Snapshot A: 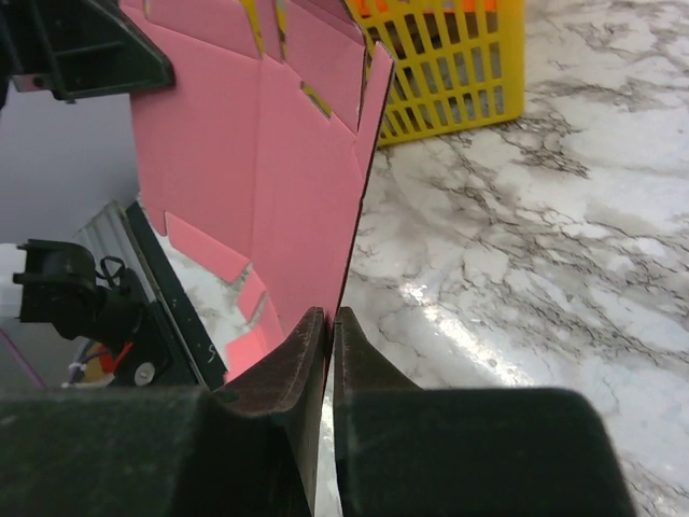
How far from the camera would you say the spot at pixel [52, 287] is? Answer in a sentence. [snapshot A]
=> Measured from the camera, the spot at pixel [52, 287] is 42.3 cm away.
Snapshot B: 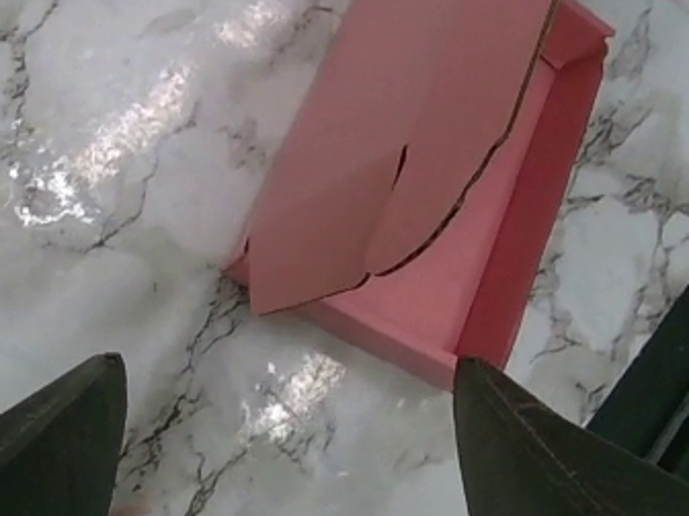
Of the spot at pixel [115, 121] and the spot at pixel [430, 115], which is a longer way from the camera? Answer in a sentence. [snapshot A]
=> Of the spot at pixel [115, 121] and the spot at pixel [430, 115], the one farther from the camera is the spot at pixel [115, 121].
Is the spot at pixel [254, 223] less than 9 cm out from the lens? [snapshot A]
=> No
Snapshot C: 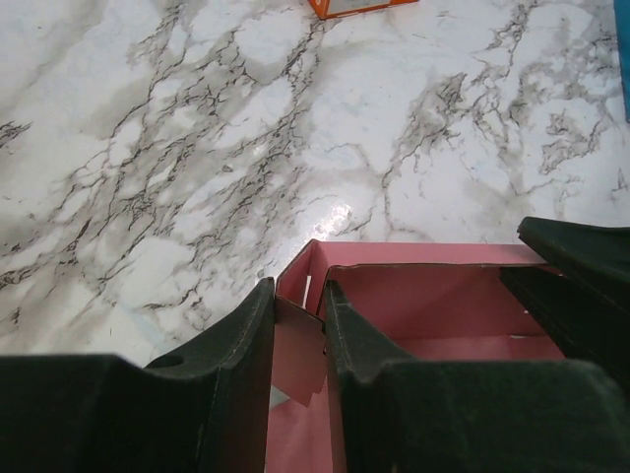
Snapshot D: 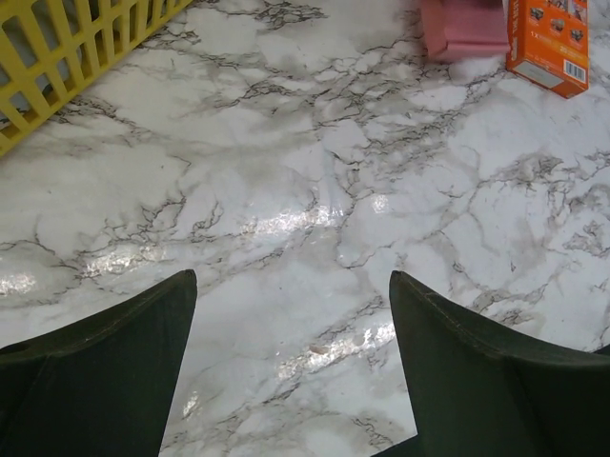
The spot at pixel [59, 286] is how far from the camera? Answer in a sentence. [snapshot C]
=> Relative to the camera, the spot at pixel [59, 286] sits at a depth of 19.4 cm.
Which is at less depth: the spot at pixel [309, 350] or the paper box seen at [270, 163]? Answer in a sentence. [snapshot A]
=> The spot at pixel [309, 350] and the paper box seen at [270, 163] differ in depth, and the closer of them is the spot at pixel [309, 350].
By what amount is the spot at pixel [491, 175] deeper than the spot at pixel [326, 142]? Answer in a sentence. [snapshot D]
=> Relative to the camera, the spot at pixel [491, 175] is deeper than the spot at pixel [326, 142] by 5.9 cm.
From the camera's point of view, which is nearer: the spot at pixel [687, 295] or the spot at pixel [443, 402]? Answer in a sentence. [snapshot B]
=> Looking at the spot at pixel [687, 295] and the spot at pixel [443, 402], what sits nearer the lens is the spot at pixel [443, 402].
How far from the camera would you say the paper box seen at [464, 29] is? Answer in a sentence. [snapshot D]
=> From the lens, the paper box seen at [464, 29] is about 32.8 cm away.
